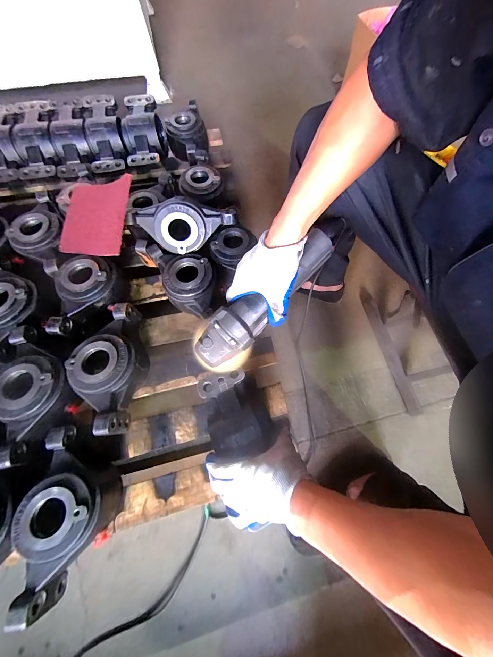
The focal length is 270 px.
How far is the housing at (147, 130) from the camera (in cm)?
79.3
